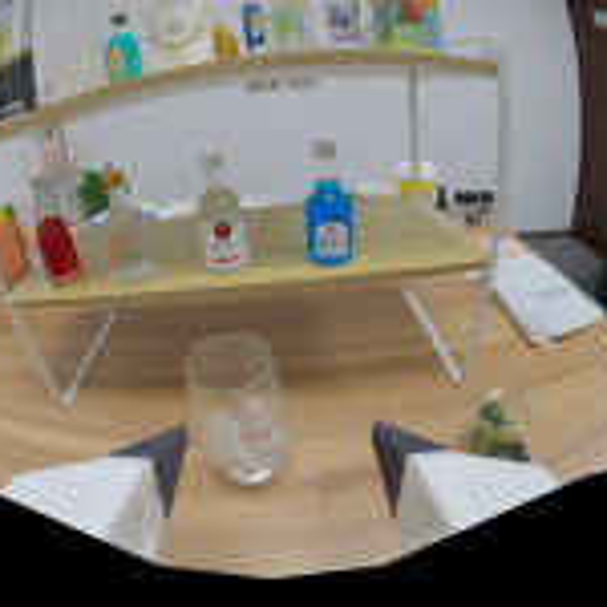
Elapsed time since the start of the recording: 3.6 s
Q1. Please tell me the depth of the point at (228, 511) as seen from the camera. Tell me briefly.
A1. The distance from the camera to the point at (228, 511) is 26.6cm.

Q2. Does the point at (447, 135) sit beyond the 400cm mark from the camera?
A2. Nope

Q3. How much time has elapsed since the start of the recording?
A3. 3.6 seconds

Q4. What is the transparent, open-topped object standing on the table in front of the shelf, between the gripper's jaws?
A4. It is a drinking glass.

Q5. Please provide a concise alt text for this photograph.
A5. A robotic gripper faces a wooden table with a glass of ice and a shelf of colourful bottles.

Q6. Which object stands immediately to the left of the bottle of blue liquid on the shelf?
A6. A clear bottle with a white label

